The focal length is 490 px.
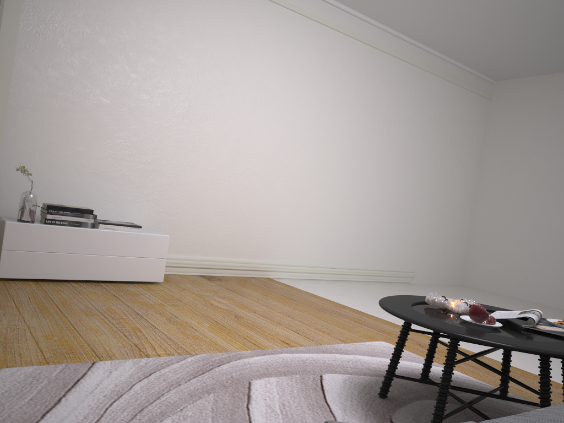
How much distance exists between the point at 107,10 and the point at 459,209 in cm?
545

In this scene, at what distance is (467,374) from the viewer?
2796mm

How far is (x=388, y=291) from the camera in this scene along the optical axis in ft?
19.0

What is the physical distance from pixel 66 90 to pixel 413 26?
4.03 metres

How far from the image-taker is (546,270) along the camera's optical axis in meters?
6.65

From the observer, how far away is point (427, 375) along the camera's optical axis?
8.16 ft

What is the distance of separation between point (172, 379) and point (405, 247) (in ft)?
16.6

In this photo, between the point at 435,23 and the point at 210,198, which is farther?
the point at 435,23

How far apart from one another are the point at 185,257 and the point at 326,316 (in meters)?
1.68

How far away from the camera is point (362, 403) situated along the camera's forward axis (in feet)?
6.87

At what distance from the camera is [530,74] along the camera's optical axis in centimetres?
703

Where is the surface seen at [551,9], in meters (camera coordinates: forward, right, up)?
(5.02, 2.57, 2.08)

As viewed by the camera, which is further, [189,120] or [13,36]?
[189,120]

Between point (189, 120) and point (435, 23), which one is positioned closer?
point (189, 120)

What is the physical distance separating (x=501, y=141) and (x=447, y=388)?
633 cm

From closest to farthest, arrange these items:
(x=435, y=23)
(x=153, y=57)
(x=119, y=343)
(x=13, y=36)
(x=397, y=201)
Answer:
(x=119, y=343)
(x=13, y=36)
(x=153, y=57)
(x=435, y=23)
(x=397, y=201)

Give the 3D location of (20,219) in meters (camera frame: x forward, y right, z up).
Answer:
(3.48, -2.01, -0.05)

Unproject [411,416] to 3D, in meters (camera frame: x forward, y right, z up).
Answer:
(2.04, 0.46, -0.85)

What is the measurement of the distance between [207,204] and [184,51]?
1467 mm

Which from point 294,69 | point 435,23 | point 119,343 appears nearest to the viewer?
point 119,343

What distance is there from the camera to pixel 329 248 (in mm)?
5892

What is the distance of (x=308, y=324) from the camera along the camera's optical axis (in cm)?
345

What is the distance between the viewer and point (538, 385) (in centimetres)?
278
